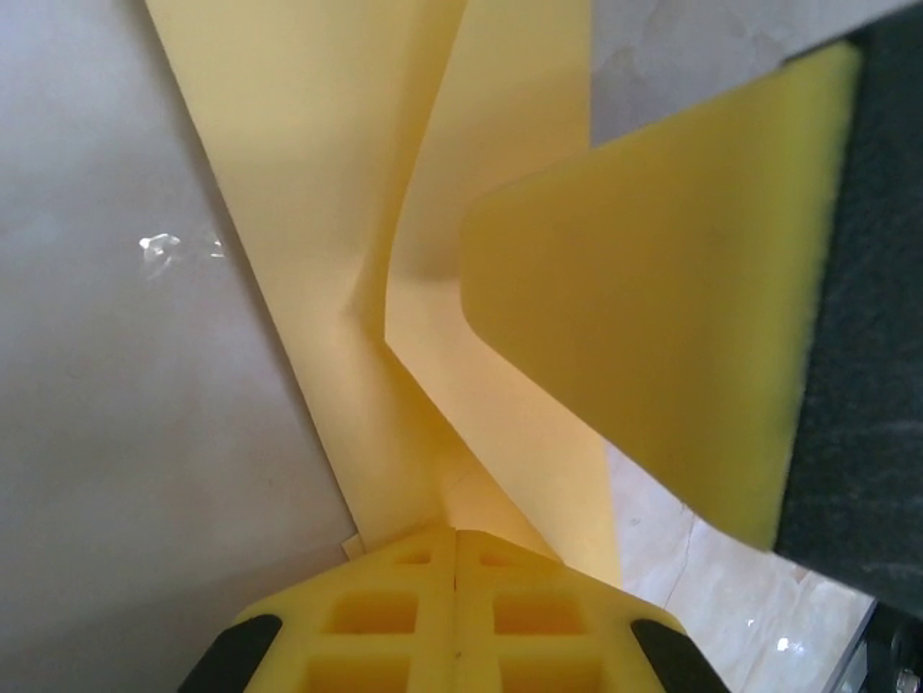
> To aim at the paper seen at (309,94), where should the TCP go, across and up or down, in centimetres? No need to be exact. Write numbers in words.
two centimetres to the left, seven centimetres up
